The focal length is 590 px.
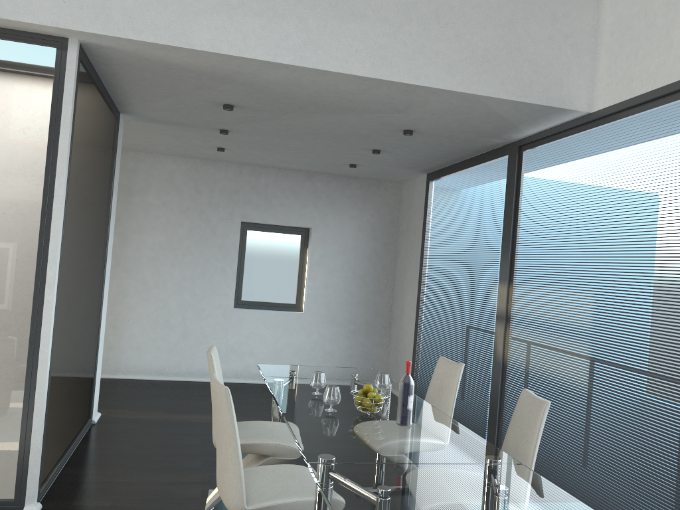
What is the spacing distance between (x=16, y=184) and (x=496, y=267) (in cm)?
366

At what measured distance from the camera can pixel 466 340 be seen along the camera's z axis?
18.2 ft

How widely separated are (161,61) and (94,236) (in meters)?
1.53

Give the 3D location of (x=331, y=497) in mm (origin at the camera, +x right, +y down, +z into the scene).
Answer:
(-30, 819, 1992)

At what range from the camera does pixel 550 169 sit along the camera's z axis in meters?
4.46

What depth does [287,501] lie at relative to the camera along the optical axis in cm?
257

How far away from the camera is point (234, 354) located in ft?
23.9

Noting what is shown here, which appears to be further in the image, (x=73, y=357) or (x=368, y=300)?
(x=368, y=300)

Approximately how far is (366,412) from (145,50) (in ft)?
8.05

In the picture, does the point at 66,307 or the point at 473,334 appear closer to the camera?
the point at 66,307

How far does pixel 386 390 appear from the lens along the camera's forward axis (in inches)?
153

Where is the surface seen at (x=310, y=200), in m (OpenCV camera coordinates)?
(-0.38, -0.69, 7.51)

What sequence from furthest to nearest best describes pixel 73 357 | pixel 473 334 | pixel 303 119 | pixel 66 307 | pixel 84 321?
1. pixel 473 334
2. pixel 303 119
3. pixel 84 321
4. pixel 73 357
5. pixel 66 307

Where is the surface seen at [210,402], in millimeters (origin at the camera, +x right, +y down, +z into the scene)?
(-1363, 1544, 6182)

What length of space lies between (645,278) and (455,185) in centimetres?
288

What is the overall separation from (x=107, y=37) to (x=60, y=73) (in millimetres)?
345

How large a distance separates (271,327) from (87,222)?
3.54 m

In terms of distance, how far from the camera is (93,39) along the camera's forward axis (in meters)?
3.37

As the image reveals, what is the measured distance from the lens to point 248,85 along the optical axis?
401 cm

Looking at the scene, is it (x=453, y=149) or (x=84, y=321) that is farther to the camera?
(x=453, y=149)

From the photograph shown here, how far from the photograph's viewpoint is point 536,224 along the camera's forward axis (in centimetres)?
459

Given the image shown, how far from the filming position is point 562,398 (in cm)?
404

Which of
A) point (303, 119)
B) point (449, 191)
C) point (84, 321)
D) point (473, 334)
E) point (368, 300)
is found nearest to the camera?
point (84, 321)
